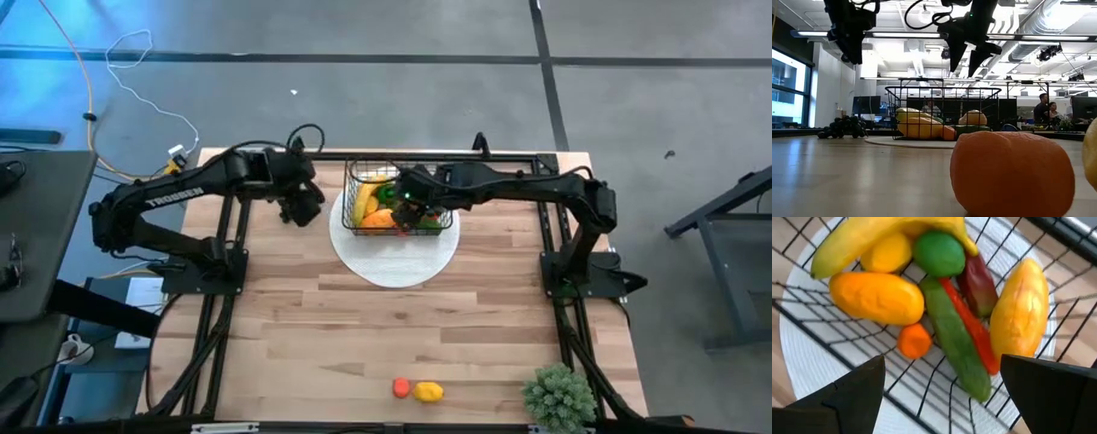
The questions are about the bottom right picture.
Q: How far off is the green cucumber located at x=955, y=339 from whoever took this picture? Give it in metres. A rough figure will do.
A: It's about 0.24m away.
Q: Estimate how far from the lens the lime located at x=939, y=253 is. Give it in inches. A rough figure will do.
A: Maybe 9in.
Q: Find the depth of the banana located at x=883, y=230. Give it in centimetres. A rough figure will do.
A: 22cm, roughly.
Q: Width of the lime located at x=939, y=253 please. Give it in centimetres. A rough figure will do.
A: 6cm, roughly.
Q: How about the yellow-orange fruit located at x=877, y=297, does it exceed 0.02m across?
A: yes
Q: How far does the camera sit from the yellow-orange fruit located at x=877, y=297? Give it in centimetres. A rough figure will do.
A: 23cm.
